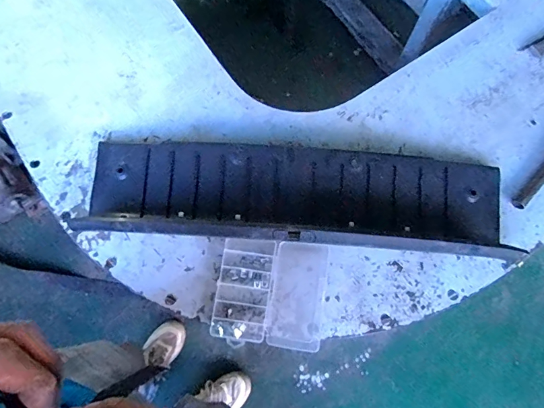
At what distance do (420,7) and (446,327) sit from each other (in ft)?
3.452

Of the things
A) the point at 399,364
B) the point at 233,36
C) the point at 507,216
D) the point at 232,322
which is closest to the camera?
the point at 232,322

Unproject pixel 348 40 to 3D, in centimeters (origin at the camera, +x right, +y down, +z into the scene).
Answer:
(33.1, -71.1, 164.2)

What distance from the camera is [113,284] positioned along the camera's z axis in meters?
1.276

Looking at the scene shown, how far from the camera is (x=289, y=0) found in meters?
1.679

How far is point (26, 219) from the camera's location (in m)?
1.311

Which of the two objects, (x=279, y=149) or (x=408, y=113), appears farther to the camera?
(x=408, y=113)

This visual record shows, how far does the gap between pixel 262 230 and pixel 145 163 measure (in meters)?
0.301

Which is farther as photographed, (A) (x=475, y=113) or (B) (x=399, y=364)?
(B) (x=399, y=364)

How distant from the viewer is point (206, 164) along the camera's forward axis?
0.795 meters

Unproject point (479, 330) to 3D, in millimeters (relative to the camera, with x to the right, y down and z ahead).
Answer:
(686, 418, 1254)

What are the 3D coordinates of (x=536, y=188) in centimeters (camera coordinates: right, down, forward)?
(58.9, -3.4, 84.3)

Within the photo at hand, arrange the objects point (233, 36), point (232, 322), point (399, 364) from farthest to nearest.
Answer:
1. point (233, 36)
2. point (399, 364)
3. point (232, 322)

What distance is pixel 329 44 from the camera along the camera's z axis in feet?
5.481

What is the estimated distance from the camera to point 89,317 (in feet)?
4.047

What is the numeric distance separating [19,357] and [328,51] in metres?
1.707

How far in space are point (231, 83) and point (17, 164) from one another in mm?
738

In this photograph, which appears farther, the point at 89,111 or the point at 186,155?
the point at 89,111

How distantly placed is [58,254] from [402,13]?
160.4 centimetres

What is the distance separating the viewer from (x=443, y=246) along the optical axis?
701mm

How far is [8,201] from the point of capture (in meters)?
1.096

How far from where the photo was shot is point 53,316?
122.2cm

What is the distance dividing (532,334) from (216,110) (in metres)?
1.279
